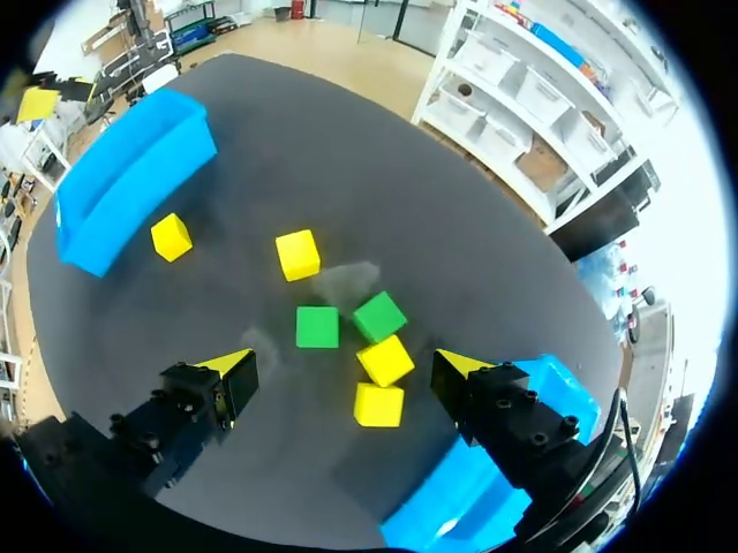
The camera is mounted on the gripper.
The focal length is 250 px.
What's the grasp width for the green cube @ <377, 317>?
33 mm
please estimate depth for the green cube @ <377, 317>
176 mm
